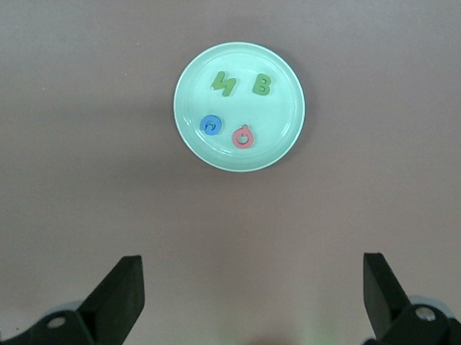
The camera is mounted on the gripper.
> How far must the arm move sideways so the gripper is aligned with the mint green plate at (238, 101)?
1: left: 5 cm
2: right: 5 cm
1
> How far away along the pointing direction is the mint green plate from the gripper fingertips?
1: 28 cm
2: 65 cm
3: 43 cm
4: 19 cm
3
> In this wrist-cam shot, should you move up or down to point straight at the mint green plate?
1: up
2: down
1
